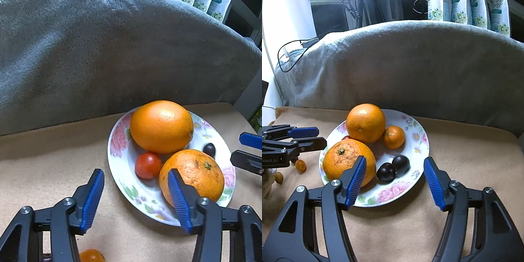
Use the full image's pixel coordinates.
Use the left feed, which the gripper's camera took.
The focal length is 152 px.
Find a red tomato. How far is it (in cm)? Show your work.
Position in the image: (147, 165)
Endpoints: (142, 179), (153, 153)
Size in pixels = √((153 − 142)² + (179 − 153)²) = 28 px
Physical size ≈ 3.2 cm
Distance from the camera = focal length × physical size / size in pixels = 152 × 3.2 / 28 = 17.4 cm
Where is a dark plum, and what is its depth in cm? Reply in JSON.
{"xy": [209, 149], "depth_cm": 18.9}
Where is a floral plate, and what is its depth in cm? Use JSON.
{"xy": [124, 186], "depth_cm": 14.1}
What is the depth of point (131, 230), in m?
0.136
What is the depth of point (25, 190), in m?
0.130
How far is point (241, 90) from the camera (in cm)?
33.0
